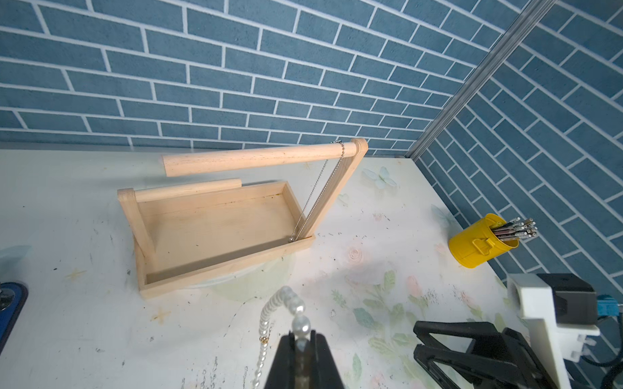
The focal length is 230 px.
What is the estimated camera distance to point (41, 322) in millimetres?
265

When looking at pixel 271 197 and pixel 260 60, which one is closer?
pixel 260 60

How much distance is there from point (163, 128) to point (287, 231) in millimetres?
329

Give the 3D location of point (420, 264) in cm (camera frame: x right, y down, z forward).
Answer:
(26.9, 16.5, 56.6)

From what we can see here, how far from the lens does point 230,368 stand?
30.7 cm

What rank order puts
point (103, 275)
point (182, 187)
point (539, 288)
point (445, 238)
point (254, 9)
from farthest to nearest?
point (445, 238) > point (254, 9) > point (103, 275) > point (182, 187) > point (539, 288)

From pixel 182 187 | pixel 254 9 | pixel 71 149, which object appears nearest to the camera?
pixel 182 187

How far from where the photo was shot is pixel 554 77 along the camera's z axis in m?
0.574

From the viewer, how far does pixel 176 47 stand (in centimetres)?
38.0

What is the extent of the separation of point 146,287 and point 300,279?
0.248 metres

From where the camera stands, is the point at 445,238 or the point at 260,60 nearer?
the point at 260,60

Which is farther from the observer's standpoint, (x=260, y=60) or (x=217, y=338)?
(x=260, y=60)

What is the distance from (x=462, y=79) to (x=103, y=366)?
3.258 feet

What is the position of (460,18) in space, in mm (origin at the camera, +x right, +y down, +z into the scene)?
(336, -373, 558)

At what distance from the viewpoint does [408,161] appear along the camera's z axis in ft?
2.784

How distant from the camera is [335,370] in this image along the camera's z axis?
0.223ft

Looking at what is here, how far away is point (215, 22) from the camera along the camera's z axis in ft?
1.243

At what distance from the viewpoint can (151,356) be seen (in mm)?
284

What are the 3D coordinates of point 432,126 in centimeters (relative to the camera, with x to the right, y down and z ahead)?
(41.2, -21.3, 81.2)

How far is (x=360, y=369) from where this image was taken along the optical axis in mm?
370

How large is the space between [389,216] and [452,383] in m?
0.435

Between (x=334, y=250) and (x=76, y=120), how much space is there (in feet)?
1.759

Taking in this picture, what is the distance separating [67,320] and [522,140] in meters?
0.977
